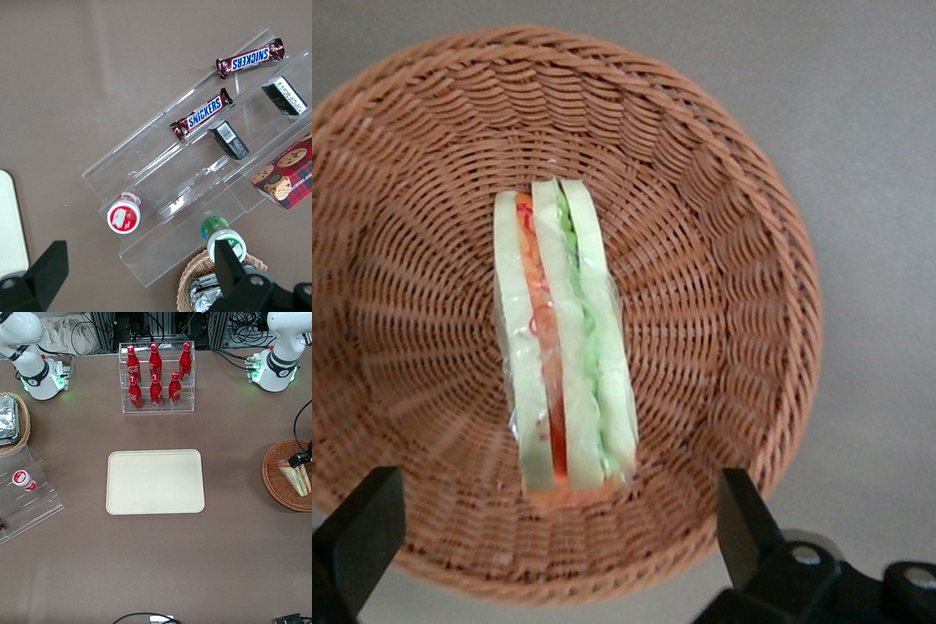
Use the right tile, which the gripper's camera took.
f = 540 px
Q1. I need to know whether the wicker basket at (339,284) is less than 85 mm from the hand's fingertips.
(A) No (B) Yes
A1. (A)

